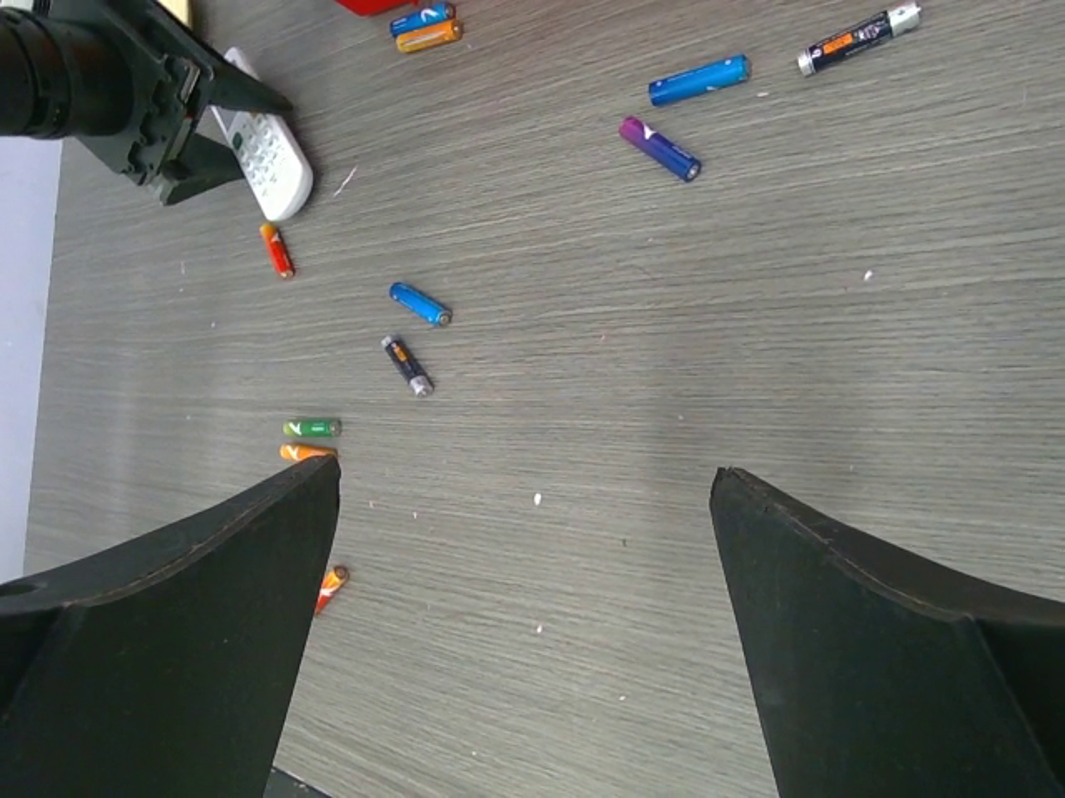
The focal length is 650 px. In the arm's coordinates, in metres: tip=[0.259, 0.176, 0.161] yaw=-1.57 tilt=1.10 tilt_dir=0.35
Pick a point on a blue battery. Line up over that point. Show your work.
Blue battery: pixel (726, 73)
Spot straight below the gripper: (725, 477)
Offset right in the picture ≈ 0.010 m
Offset up in the picture ≈ 0.167 m
Picture right, in the arm's axes = (cos(yaw), sin(yaw)) = (cos(-1.57), sin(-1.57)) = (0.001, -1.000)
Picture up, in the arm's axes = (-sin(yaw), cos(yaw)) = (1.000, 0.001)
Move = offset right * picture right + offset up * picture up = 0.010 * (0.001, -1.000) + 0.167 * (1.000, 0.001) = (0.167, -0.010) m
Goal = tip + move = (0.259, 0.176) + (0.167, -0.010) = (0.426, 0.166) m
Length of the move = sqrt(0.167^2 + (-0.010)^2) = 0.167 m
Lined up before the move (within 0.02 m)? 0.167 >= 0.02, so no
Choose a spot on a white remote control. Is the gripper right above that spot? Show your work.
White remote control: pixel (263, 145)
Spot straight below the gripper: (725, 477)
Offset right in the picture ≈ -0.280 m
Offset up in the picture ≈ 0.209 m
Picture right, in the arm's axes = (cos(yaw), sin(yaw)) = (cos(-1.57), sin(-1.57)) = (0.001, -1.000)
Picture up, in the arm's axes = (-sin(yaw), cos(yaw)) = (1.000, 0.001)
Move = offset right * picture right + offset up * picture up = -0.280 * (0.001, -1.000) + 0.209 * (1.000, 0.001) = (0.209, 0.280) m
Goal = tip + move = (0.259, 0.176) + (0.209, 0.280) = (0.468, 0.456) m
Length of the move = sqrt(0.209^2 + 0.280^2) = 0.349 m
Lined up (within 0.02 m)? 0.349 >= 0.02, so no
